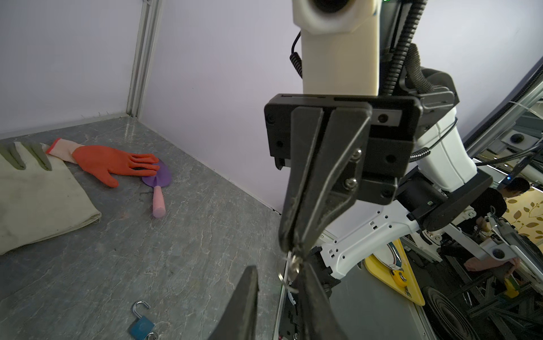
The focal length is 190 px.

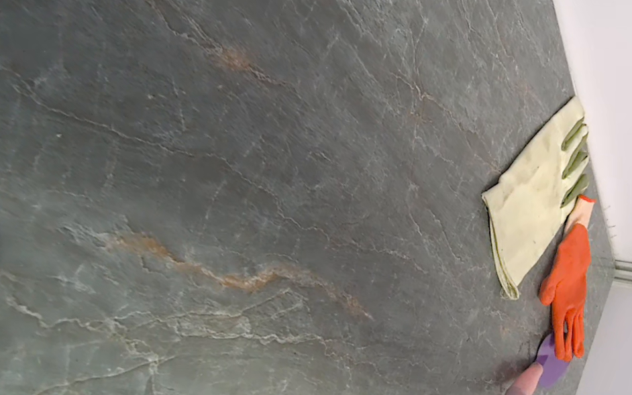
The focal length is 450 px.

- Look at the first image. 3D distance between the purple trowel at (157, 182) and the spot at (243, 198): 26.8 cm
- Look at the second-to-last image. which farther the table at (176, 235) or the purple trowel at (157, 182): The purple trowel
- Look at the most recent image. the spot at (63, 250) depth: 23.1 cm
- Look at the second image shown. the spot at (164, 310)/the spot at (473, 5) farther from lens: The spot at (473, 5)
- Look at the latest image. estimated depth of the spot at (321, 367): 31.6 cm
